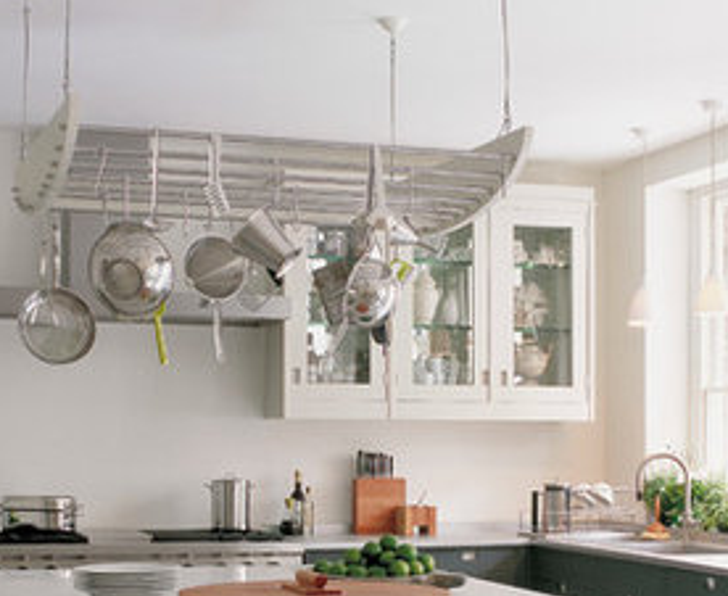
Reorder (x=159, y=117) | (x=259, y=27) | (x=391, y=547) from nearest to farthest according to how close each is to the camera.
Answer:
(x=391, y=547) < (x=259, y=27) < (x=159, y=117)

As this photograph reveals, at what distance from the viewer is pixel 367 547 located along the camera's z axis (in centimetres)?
422

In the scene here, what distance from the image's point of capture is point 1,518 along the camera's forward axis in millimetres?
6445

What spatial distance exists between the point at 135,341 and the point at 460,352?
4.85 ft

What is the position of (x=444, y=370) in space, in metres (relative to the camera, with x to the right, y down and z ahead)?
(0.37, 0.33, 6.82)

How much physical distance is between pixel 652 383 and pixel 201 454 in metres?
2.14

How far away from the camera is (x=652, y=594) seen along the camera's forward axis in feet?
18.5

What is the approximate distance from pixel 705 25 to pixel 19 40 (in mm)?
2307

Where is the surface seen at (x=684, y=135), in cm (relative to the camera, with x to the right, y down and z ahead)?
(143, -72, 672)

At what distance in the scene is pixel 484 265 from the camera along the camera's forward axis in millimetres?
6889

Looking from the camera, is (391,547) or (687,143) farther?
(687,143)

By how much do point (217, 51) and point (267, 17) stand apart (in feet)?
1.53

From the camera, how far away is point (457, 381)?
6.84 m

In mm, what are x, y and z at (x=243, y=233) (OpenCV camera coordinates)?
(-329, -175, 4141)

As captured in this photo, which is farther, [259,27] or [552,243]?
[552,243]

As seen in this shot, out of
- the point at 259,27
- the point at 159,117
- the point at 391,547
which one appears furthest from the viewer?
the point at 159,117

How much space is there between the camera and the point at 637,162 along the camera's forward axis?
7.21 m

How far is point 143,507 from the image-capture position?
22.0 ft

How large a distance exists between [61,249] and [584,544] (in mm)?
2501

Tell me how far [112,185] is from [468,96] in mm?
1734

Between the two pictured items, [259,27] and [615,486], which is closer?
[259,27]

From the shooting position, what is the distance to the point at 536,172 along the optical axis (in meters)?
7.38

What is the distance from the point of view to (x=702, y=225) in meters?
7.01
